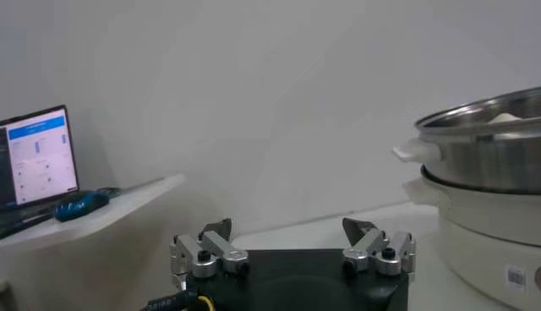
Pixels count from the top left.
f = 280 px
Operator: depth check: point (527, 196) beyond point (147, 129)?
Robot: nope
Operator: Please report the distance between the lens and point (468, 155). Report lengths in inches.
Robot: 12.0 inches.
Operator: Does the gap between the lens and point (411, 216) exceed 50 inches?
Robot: nope
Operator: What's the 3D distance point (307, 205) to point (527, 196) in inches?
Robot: Estimated: 19.9 inches.
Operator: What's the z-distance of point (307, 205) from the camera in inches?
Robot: Looks like 29.0 inches.
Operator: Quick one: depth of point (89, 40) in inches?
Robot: Point (89, 40) sits about 30.0 inches away.
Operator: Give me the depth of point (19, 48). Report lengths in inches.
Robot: I'd estimate 31.6 inches.
